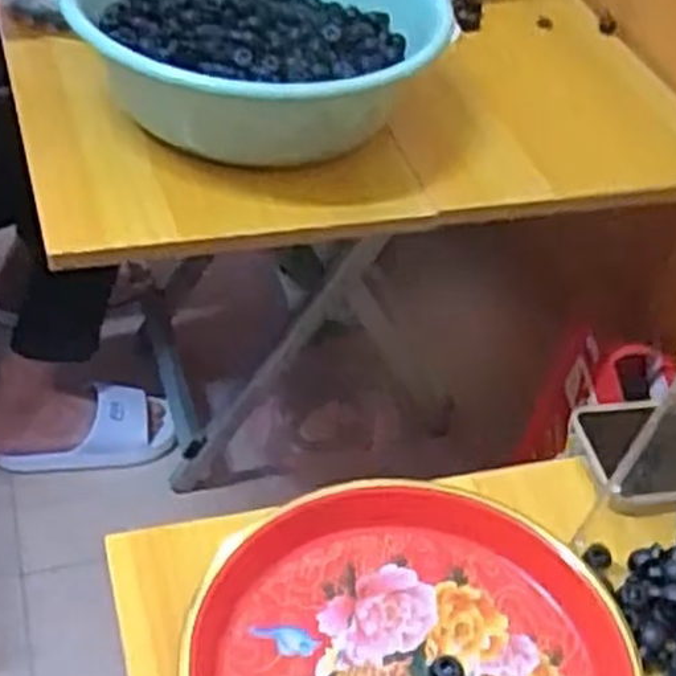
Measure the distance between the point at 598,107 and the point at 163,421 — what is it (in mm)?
602

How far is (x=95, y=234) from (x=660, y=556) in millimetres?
427

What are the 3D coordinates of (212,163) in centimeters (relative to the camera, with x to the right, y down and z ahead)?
(-9.3, -12.7, 75.7)

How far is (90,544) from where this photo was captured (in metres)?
1.06

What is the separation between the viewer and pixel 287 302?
1314mm

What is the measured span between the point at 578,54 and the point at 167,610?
2.327 feet

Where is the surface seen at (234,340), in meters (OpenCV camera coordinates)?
(-0.136, 0.006, 1.314)

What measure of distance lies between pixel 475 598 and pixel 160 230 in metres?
0.34

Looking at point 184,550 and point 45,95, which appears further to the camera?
point 45,95

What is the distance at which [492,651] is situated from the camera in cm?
48.9

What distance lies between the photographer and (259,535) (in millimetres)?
507

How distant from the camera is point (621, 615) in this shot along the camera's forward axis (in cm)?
49.7

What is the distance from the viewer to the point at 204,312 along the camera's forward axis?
4.307ft

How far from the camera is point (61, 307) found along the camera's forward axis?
48.69 inches

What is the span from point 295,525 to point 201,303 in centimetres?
82.5

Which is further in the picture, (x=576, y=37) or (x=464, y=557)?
(x=576, y=37)

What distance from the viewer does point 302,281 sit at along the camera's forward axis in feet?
4.37

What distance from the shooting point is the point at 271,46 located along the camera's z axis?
0.76 meters

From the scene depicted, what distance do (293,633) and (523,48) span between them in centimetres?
67.8

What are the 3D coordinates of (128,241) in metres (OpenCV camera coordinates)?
(-0.144, -0.065, 0.697)

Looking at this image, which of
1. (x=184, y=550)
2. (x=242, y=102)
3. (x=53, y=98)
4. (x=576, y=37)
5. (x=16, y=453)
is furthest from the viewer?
(x=16, y=453)

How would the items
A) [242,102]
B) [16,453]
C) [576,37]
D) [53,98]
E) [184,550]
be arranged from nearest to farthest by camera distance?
[184,550] < [242,102] < [53,98] < [576,37] < [16,453]
